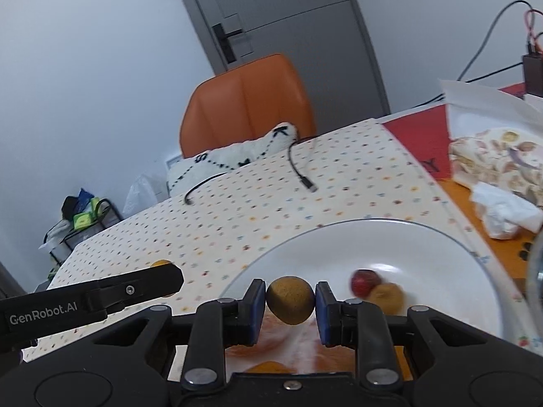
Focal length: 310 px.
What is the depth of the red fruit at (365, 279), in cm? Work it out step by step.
Actual size ≈ 2.3 cm
Edge pixels: (352, 293), (374, 271)
Apparent size = sqrt((374 - 352)^2 + (293 - 271)^2) = 31 px
Depth = focal length * actual size / apparent size = 310 * 2.3 / 31 = 23.0 cm
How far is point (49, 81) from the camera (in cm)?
136.6
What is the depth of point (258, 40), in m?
1.482
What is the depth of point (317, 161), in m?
0.477
